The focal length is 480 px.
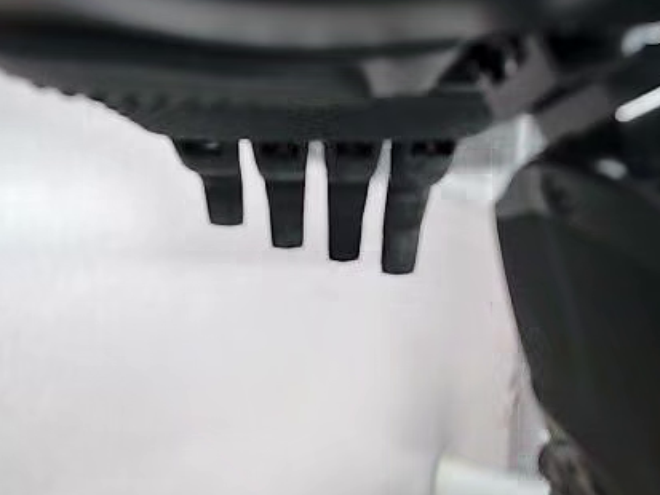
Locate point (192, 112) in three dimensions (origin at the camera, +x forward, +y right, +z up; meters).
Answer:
(0.083, -0.023, 0.023)

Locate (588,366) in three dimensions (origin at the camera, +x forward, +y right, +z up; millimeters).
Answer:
(78, 41, -19)

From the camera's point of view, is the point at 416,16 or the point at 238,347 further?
the point at 238,347

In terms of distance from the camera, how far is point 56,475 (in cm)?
66.3

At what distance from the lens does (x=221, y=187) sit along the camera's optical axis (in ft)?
0.437

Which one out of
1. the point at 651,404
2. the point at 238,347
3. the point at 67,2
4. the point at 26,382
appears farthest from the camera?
the point at 238,347

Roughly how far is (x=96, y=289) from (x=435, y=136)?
2.460 ft

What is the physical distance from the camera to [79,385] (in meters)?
0.699

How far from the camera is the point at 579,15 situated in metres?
0.052

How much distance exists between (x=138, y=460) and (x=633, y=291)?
0.877 meters

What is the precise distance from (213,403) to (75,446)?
0.282 m

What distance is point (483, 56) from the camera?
0.209 ft

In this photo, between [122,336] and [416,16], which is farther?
[122,336]

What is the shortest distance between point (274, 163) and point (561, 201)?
6.2 cm

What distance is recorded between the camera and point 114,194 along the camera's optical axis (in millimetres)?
756

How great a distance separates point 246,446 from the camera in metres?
1.018

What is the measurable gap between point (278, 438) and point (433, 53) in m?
1.162

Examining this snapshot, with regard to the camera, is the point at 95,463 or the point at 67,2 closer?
the point at 67,2

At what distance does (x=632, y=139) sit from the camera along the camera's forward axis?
6.4 cm

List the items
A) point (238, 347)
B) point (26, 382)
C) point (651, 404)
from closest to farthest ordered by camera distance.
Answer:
point (651, 404) < point (26, 382) < point (238, 347)

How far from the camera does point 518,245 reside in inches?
3.10

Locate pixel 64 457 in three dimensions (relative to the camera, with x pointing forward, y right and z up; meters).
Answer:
(0.674, -0.388, -0.306)
